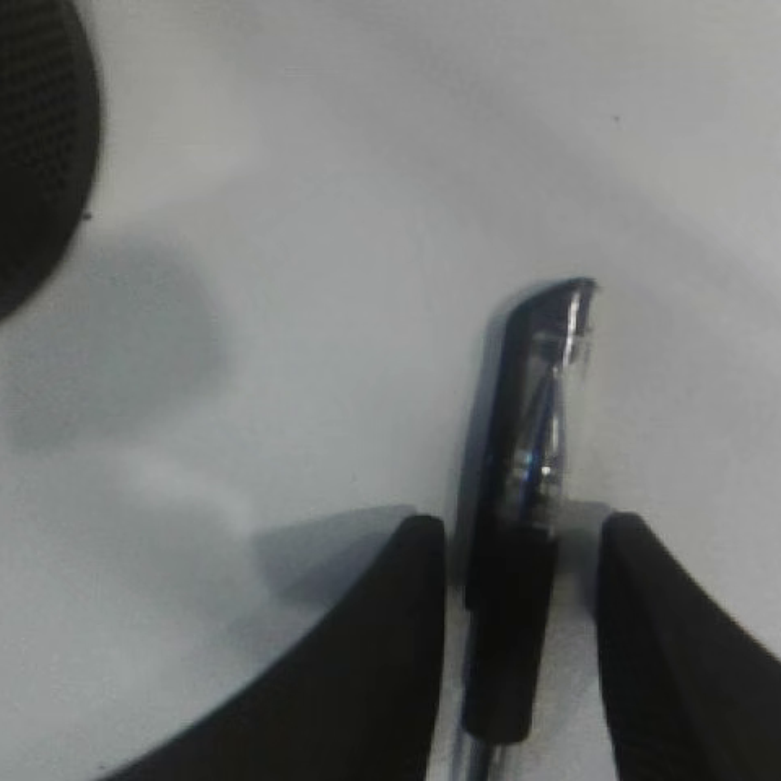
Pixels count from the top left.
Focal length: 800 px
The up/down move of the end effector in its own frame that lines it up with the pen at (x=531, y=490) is 14 millimeters up.
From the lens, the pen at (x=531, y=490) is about 117 millimeters away.
